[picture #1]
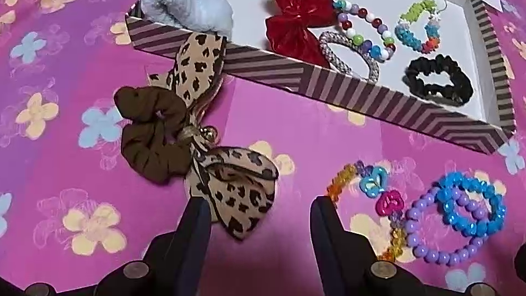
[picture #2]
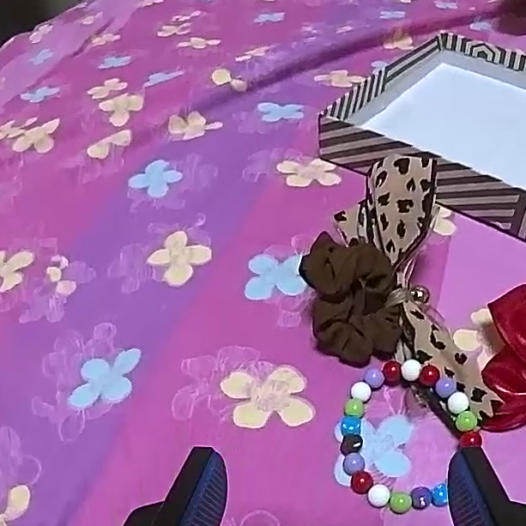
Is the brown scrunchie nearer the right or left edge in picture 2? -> Right.
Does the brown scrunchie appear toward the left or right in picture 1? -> Left.
